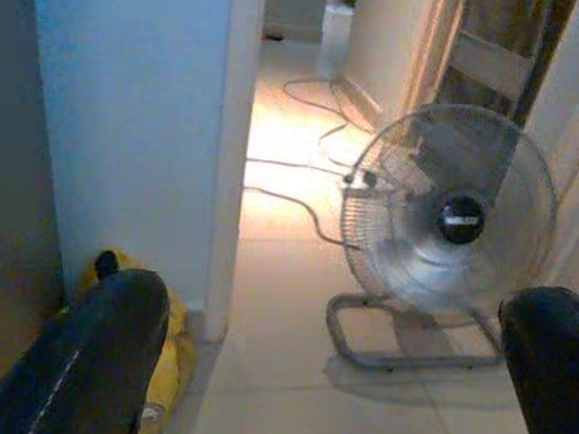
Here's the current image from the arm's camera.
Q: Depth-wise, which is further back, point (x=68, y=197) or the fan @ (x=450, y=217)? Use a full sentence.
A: Between point (x=68, y=197) and the fan @ (x=450, y=217), the more distant from the lens is the fan @ (x=450, y=217).
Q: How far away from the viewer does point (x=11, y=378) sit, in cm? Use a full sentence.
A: From where the picture was taken, point (x=11, y=378) is about 6.7 centimeters away.
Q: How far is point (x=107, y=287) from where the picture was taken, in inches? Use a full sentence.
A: Along the camera's viewing axis, point (x=107, y=287) is 3.7 inches out.
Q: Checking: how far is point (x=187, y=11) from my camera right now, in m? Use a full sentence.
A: Point (x=187, y=11) has a depth from the camera of 0.816 meters.
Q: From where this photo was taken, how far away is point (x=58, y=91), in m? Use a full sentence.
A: The distance between the lens and point (x=58, y=91) is 0.830 meters.
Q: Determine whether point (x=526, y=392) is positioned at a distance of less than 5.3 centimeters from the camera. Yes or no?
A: No
